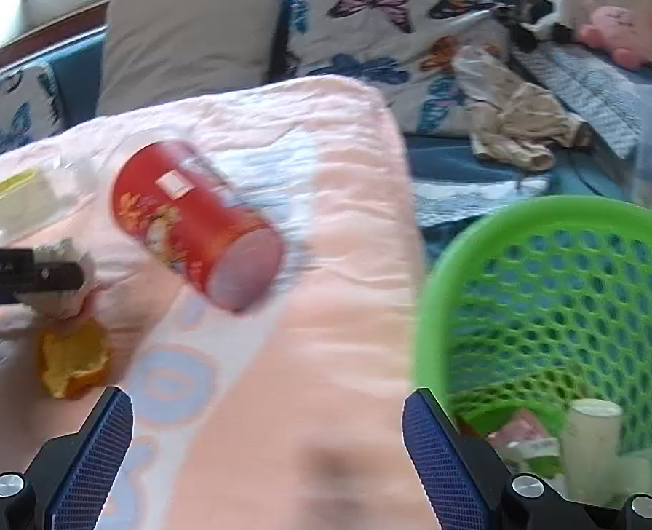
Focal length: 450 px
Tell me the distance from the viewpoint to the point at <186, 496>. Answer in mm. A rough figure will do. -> 180
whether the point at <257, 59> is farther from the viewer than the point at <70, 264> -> Yes
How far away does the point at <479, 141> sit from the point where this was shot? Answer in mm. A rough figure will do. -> 923
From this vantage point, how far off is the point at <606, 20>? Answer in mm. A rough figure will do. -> 793
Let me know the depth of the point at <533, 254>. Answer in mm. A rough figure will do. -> 287
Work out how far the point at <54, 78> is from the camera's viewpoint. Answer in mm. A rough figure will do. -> 1148
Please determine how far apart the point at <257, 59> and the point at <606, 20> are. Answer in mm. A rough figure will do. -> 909
